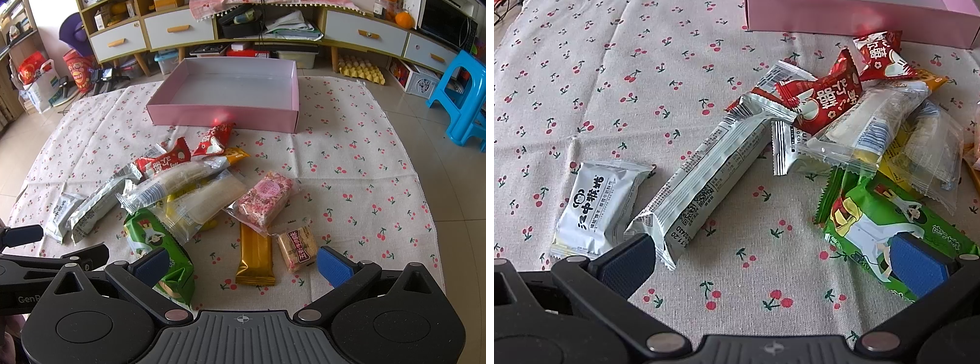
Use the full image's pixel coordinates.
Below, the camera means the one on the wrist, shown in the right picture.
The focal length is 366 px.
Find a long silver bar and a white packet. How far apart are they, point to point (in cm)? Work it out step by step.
Long silver bar: at (710, 173), depth ≈ 23.0 cm
White packet: at (599, 203), depth ≈ 23.2 cm
Gap in the image plane ≈ 8.3 cm
Depth gap = 23.2 − 23.0 = 0.2 cm
Distance = √(gap in the image plane² + depth gap²) = √(8.3² + 0.2²) = 8.3 cm
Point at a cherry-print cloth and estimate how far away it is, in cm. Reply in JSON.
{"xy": [590, 73], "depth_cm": 33.1}
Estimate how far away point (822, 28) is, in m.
0.347
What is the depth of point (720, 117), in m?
0.290
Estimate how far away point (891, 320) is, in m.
0.066
